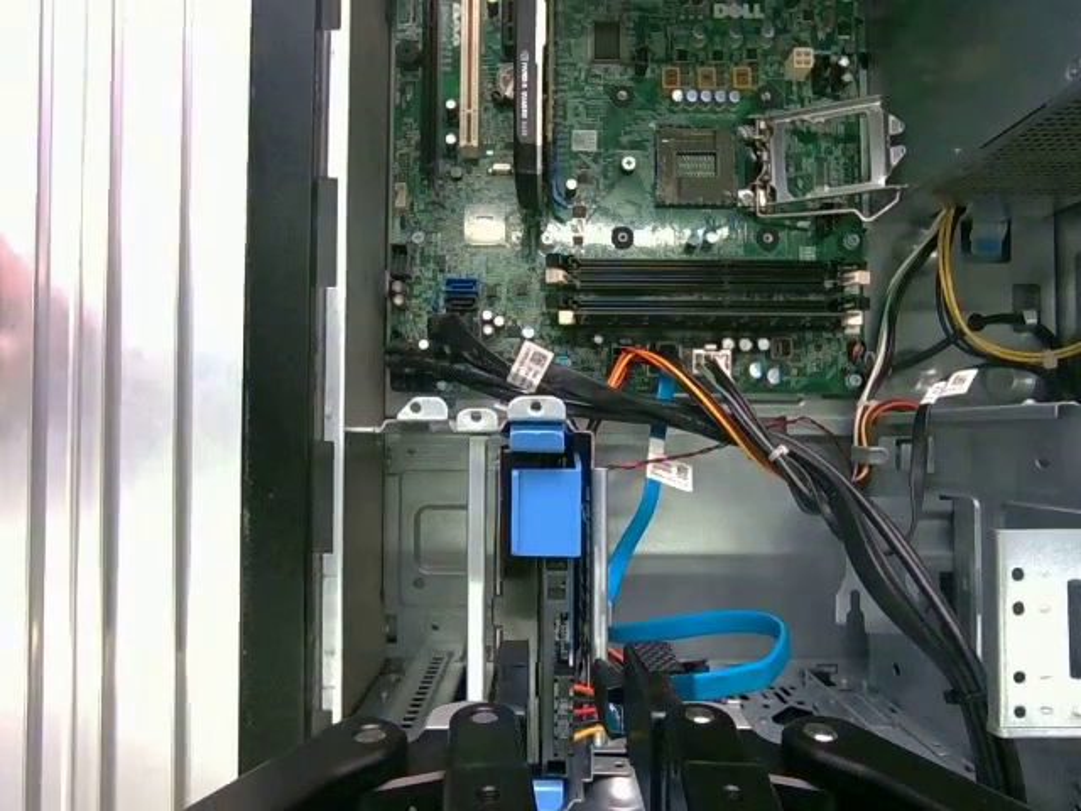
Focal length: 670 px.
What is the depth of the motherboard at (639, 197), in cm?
33.6
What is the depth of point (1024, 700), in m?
0.194
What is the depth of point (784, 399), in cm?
35.0
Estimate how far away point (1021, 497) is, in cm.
23.1
